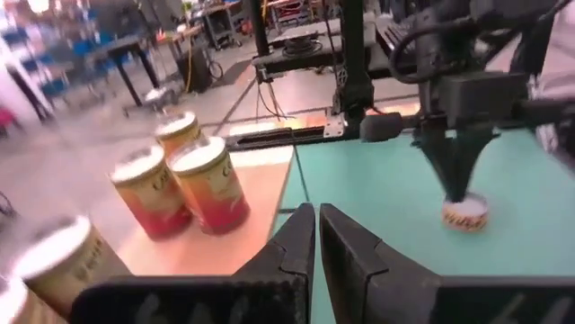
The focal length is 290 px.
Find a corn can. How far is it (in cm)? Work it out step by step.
Pixel: (178, 130)
Edges: (158, 141), (197, 120)
Span in pixels = sqrt((197 - 158)^2 + (141 - 120)^2) = 44 px
Physical span: about 6.1 cm
Depth = focal length * physical span / span in pixels = 290 * 6.1 / 44 = 40.2 cm
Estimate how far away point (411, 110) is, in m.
0.794
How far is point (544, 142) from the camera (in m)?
0.564
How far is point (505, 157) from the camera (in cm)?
55.9
